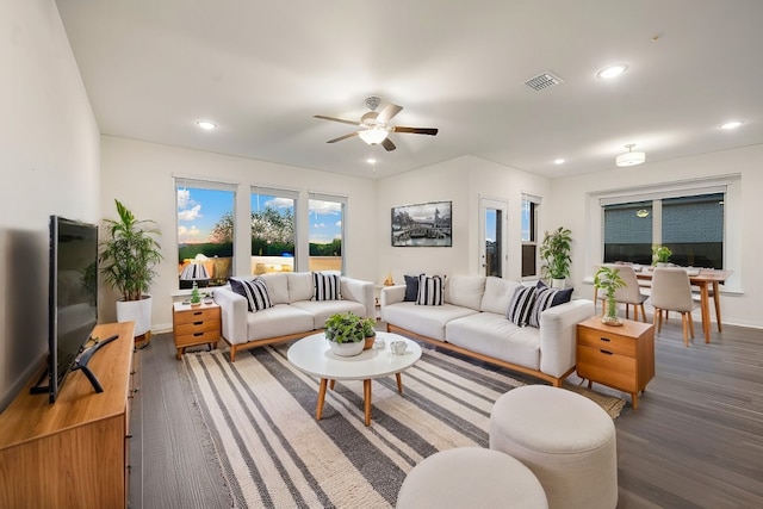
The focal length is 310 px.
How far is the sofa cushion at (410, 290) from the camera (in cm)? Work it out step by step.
Opposite edges: (411, 275), (411, 302)
Physical size: about 36.2 cm
Size in pixels = 302 - 275 = 27 px
Depth = focal length * physical size / size in pixels = 310 * 36.2 / 27 = 415.6 cm
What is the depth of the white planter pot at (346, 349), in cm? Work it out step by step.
Opposite edges: (330, 349), (364, 348)
Physical size: about 25.8 cm
Size in pixels = sqrt((364 - 330)^2 + (349 - 348)^2) = 34 px
Depth = focal length * physical size / size in pixels = 310 * 25.8 / 34 = 235.2 cm
